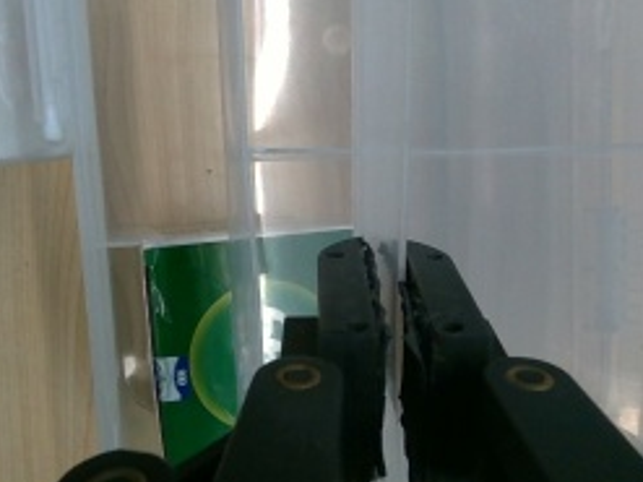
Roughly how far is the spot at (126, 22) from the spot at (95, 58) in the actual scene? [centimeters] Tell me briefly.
Best guess: 2.1 cm.
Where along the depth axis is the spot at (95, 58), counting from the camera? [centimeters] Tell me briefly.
24.7 cm.
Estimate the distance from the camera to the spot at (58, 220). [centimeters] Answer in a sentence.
Its depth is about 24.5 cm.
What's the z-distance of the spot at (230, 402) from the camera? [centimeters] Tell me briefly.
Depth: 19.3 cm.
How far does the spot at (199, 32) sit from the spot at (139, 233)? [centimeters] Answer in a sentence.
The distance is about 9.6 cm.
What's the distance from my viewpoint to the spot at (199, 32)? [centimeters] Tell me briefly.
Around 26.1 cm.
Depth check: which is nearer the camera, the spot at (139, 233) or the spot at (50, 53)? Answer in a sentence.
The closer one is the spot at (50, 53).
